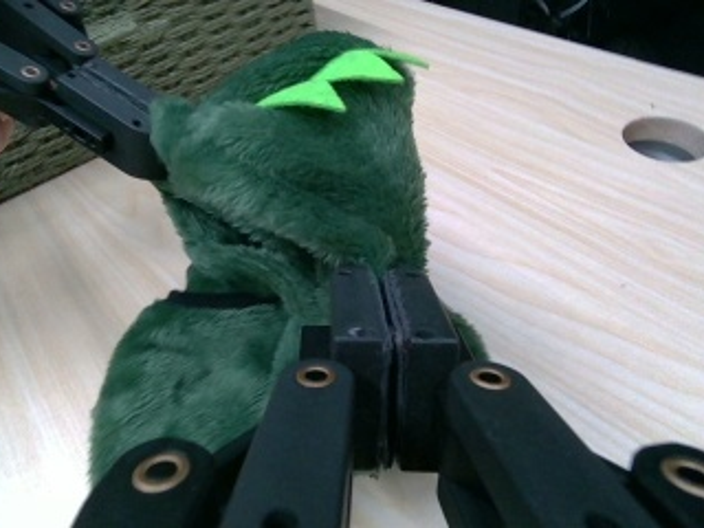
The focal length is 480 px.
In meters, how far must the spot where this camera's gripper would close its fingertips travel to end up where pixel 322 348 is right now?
0.029

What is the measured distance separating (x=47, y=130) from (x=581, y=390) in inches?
14.17

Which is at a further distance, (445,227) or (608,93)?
(608,93)

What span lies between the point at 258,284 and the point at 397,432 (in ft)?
0.236

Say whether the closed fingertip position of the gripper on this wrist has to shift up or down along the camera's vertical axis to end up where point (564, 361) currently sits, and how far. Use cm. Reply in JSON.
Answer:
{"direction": "down", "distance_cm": 3.5}

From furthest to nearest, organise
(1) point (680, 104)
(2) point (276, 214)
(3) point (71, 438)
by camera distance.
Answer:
(1) point (680, 104) > (3) point (71, 438) > (2) point (276, 214)

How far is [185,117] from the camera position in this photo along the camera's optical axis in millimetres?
142

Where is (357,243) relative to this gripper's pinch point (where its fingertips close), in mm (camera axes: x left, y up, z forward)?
(2, 14, 7)

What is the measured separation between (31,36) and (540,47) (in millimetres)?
374

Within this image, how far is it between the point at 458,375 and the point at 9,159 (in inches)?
14.10

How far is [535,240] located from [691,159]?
14.1 cm

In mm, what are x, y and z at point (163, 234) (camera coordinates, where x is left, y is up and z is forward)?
(117, 18, 289)

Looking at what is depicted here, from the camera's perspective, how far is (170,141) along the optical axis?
5.54 inches

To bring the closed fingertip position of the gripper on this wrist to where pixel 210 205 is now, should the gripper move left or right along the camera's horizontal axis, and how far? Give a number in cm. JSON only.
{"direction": "left", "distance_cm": 4.1}

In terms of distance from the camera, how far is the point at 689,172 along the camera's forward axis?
28.9 centimetres

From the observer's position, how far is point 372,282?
0.096 m

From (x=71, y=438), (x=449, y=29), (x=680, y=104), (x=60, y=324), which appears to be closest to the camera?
(x=71, y=438)

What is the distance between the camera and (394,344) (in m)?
0.081

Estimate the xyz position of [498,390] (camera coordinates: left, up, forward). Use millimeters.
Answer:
(-21, -18, 68)

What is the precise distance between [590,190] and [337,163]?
0.719ft

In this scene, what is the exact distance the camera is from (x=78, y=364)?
0.763ft

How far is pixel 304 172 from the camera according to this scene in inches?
4.62

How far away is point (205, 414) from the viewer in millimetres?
120

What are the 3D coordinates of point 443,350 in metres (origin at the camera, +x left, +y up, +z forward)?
(-0.014, -0.014, 0.076)

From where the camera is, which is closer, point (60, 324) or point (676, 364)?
point (676, 364)

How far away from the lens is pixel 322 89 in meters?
0.116
